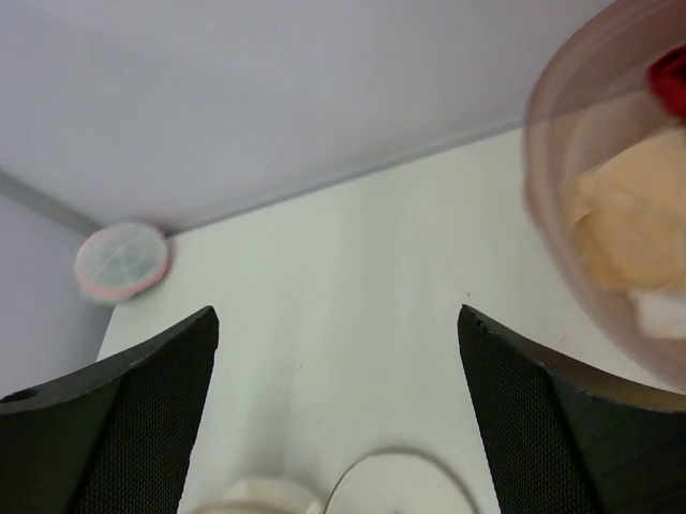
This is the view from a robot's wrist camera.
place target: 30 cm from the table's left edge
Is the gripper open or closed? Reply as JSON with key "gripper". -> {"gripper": "open"}
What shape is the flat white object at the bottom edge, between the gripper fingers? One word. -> round
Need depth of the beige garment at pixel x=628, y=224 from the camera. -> Roughly 35.9 cm from the viewpoint.
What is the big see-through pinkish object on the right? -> a plastic tub
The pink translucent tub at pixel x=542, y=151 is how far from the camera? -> About 40.7 cm.
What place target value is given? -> 30 cm
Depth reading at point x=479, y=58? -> About 47.6 cm.
